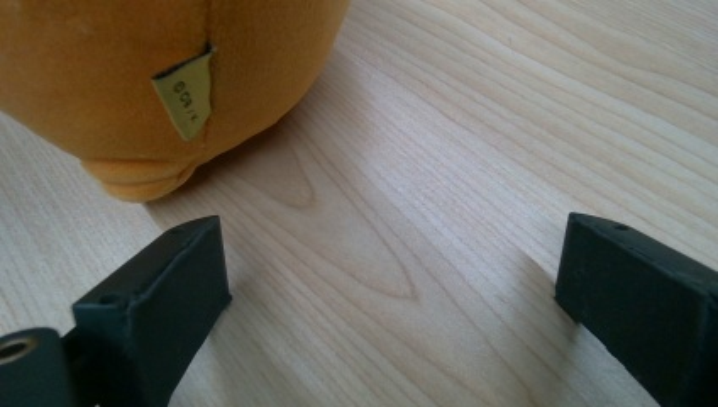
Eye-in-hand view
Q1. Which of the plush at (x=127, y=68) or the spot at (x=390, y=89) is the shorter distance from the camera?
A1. plush at (x=127, y=68)

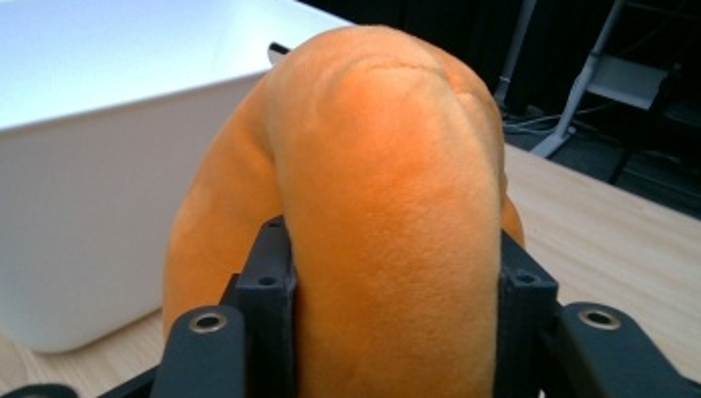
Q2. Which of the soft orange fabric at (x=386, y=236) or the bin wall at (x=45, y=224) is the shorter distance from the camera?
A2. soft orange fabric

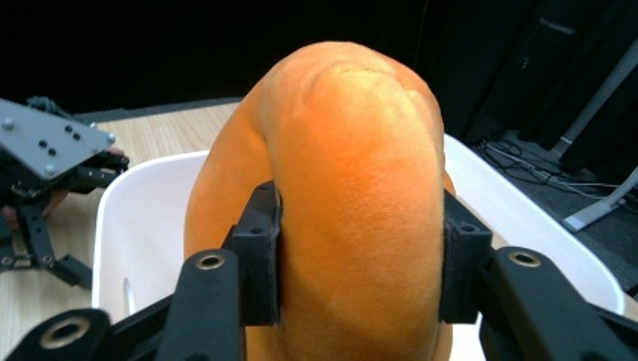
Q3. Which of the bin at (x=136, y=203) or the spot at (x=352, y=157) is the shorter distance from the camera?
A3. spot at (x=352, y=157)

